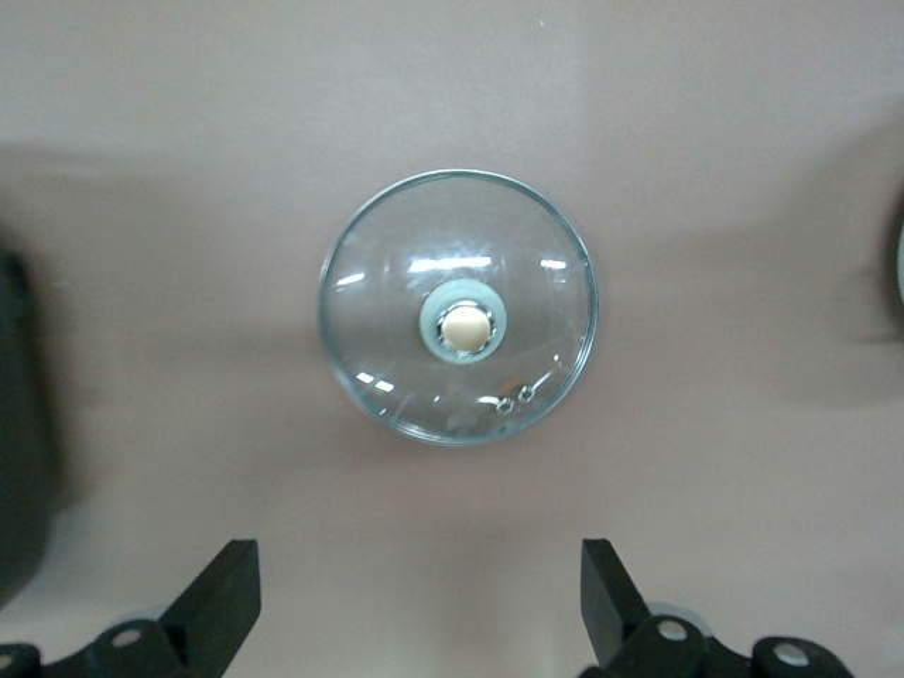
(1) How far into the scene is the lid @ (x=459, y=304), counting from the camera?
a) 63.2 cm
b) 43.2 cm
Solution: b)
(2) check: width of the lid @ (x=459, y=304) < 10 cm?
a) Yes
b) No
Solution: b)
